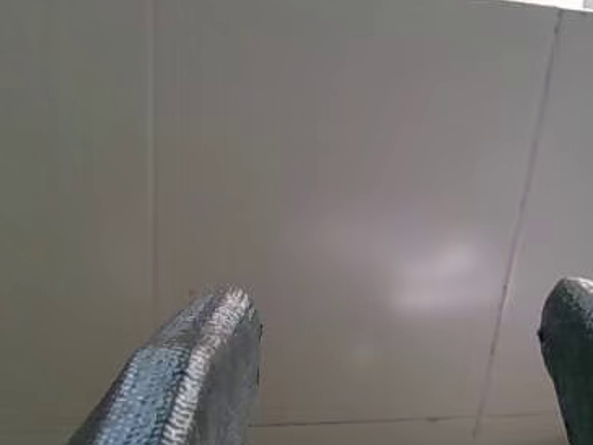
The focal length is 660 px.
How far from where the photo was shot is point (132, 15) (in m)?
0.29

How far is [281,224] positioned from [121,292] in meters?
0.09

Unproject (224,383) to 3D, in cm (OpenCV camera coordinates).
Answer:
(-0.8, 1.9, 7.8)

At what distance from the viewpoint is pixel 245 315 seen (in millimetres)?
94

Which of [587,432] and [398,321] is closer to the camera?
[587,432]

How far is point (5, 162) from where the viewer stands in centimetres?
30.3

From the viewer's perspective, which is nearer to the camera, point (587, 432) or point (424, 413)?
point (587, 432)

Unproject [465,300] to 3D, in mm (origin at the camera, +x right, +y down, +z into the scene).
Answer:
(95, 44, 365)

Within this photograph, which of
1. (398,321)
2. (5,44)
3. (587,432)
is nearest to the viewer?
(587,432)

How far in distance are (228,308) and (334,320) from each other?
0.27m

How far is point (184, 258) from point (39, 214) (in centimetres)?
6.8

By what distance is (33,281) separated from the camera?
324 millimetres

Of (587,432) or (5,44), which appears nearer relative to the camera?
(587,432)

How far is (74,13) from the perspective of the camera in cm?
28.6

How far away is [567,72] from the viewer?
1.079 feet

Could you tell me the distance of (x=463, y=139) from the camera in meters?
0.33

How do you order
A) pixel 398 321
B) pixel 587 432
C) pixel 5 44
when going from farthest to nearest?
pixel 398 321
pixel 5 44
pixel 587 432

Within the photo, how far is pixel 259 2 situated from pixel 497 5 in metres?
0.11

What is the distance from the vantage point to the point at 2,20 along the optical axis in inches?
11.14

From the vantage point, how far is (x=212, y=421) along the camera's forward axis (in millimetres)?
72

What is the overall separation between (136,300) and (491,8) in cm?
22.3

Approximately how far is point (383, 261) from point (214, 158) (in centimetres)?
10.4

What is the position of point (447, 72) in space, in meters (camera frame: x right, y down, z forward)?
(0.073, -0.072, 0.319)
